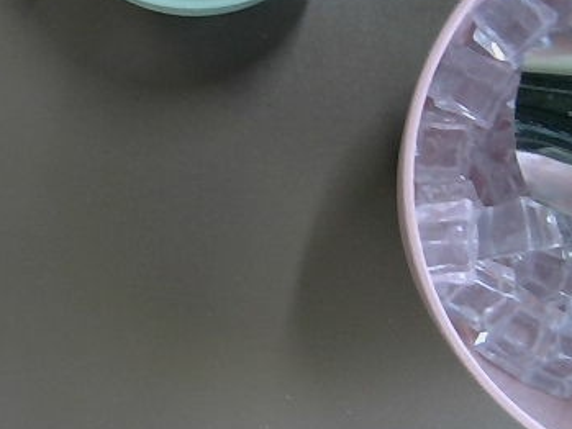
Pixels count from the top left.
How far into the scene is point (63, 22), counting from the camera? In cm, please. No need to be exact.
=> 34
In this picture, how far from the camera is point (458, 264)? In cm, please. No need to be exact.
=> 29
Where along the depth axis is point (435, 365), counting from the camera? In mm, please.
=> 344
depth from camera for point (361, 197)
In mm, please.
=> 345
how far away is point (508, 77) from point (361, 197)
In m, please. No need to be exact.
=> 0.09
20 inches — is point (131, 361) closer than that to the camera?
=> Yes.
